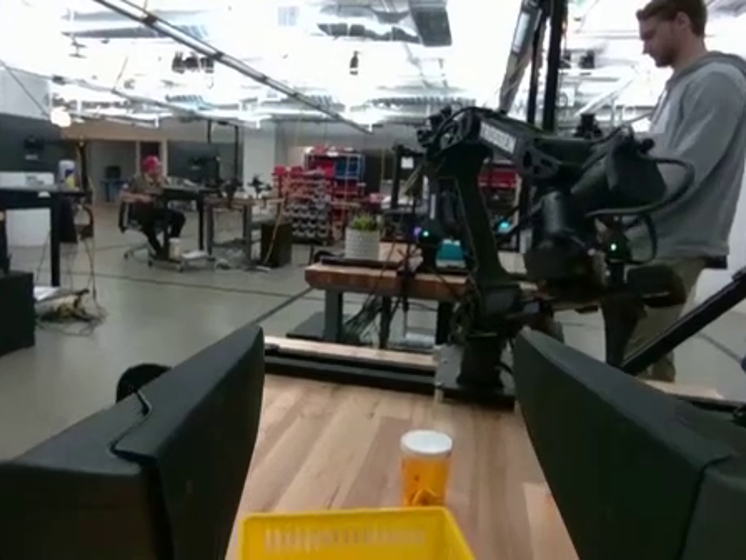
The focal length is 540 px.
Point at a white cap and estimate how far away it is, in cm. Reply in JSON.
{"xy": [420, 442], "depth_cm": 49.4}
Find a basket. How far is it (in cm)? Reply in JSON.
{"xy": [402, 534], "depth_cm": 39.9}
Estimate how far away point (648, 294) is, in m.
0.503
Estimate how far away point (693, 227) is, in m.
1.536
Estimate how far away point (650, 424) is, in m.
0.068
